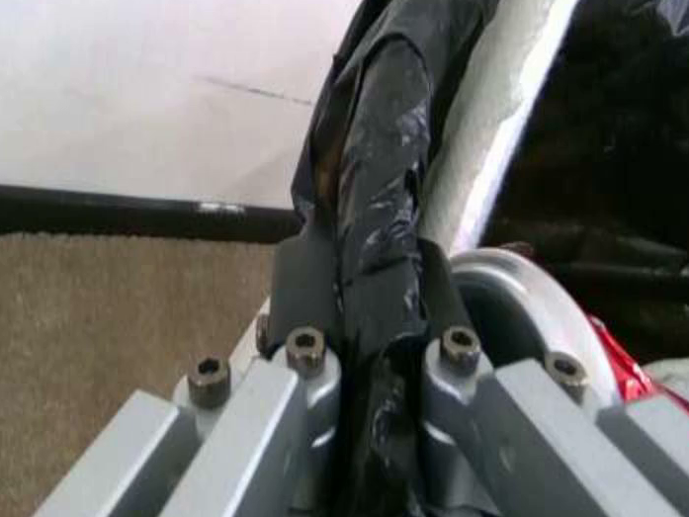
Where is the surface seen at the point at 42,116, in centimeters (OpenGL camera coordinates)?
(-25.2, 8.9, -37.5)

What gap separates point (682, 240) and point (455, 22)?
142 mm

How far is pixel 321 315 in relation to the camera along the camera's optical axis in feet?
0.307

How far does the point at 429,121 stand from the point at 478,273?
0.030 metres

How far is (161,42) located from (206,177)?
15.7cm

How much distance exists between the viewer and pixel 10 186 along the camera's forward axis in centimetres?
42.3

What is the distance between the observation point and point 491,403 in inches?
3.10

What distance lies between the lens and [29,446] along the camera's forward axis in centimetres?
40.7

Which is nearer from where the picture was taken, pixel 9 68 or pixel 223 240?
pixel 9 68

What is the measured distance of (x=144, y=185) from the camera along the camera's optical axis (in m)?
0.481

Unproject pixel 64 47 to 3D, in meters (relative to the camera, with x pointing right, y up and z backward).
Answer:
(-0.208, 0.118, -0.336)

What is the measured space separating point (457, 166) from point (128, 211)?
0.455 m

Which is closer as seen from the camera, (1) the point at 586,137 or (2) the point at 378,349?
(2) the point at 378,349

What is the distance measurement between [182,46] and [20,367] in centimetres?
26.9

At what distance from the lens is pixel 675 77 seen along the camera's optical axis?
0.172 meters

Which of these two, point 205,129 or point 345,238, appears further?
point 205,129

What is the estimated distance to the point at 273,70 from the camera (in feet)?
1.372

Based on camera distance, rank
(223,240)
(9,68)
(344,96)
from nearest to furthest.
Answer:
(344,96), (9,68), (223,240)

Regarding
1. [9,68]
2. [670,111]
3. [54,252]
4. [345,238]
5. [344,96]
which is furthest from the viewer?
[54,252]

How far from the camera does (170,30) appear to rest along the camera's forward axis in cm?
35.3

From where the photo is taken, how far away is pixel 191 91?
406mm

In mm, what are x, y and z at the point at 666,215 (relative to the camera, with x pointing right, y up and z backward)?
(127, 13, -199)

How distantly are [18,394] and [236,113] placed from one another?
0.908 ft
